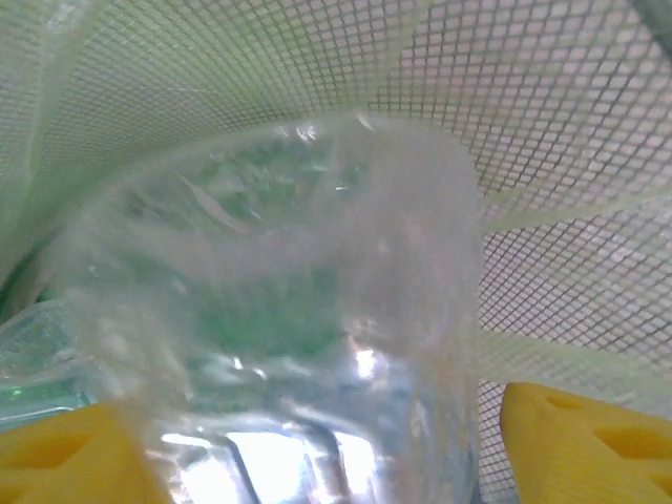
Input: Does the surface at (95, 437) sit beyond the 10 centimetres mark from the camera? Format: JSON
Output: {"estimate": false}
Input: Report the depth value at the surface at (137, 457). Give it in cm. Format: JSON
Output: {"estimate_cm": 7.6}
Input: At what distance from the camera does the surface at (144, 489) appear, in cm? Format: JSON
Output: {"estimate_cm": 7.8}
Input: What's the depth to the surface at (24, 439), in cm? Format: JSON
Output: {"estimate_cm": 6.9}
